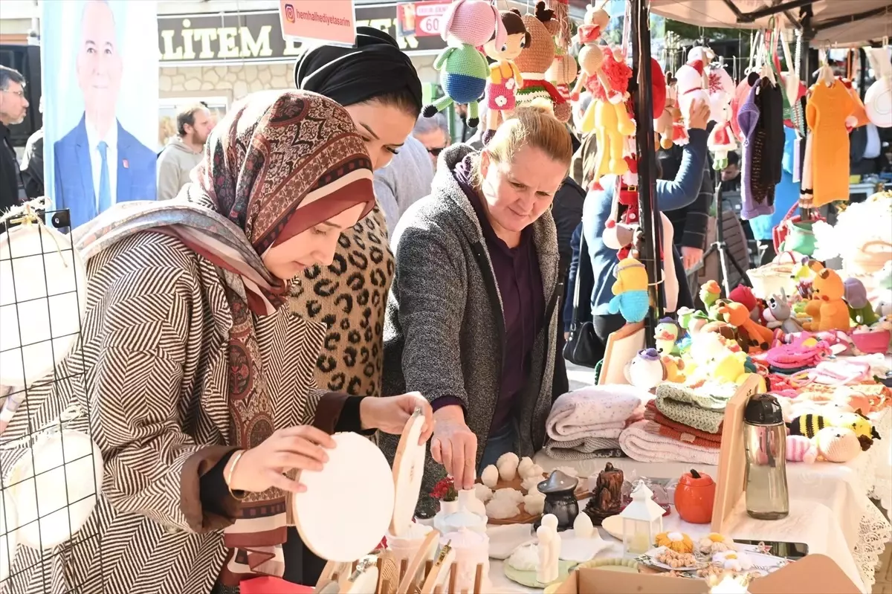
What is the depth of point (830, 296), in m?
3.318
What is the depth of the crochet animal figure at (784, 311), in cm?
324.6
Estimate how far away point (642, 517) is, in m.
1.527
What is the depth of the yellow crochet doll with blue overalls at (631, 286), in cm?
278.1
